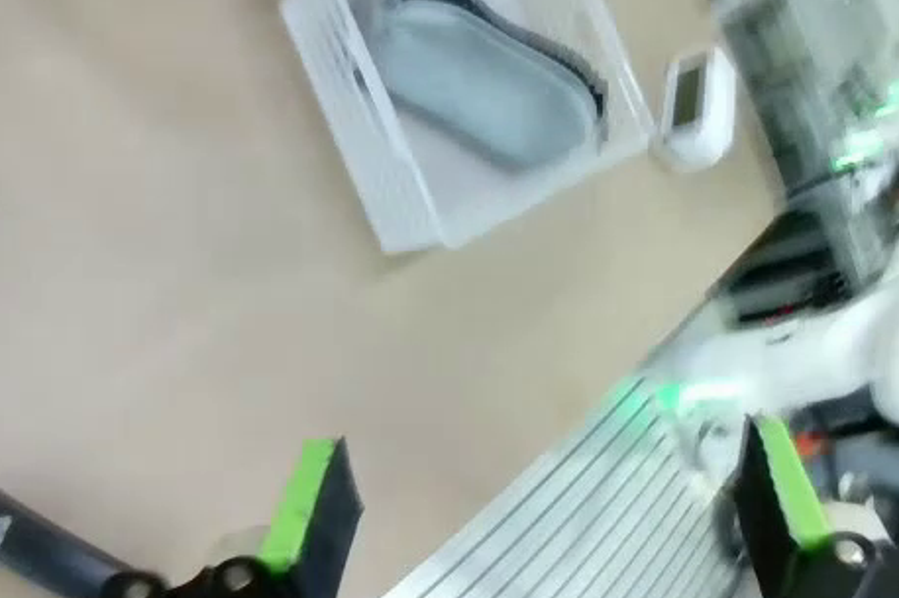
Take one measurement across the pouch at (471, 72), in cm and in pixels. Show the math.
Real span: about 21.9 cm
Opposite edges: (361, 6), (596, 148)
Span in pixels = sqrt((596 - 361)^2 + (148 - 6)^2) = 275 px
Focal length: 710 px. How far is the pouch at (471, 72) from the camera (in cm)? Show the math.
Depth = focal length * real span / span in pixels = 710 * 21.9 / 275 = 56.5 cm
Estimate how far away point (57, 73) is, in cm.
35.2
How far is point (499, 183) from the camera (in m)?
0.590
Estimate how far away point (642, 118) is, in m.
0.641
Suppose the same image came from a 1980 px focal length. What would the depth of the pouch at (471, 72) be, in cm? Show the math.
Depth = focal length * real span / span in pixels = 1980 * 21.9 / 275 = 157.7 cm
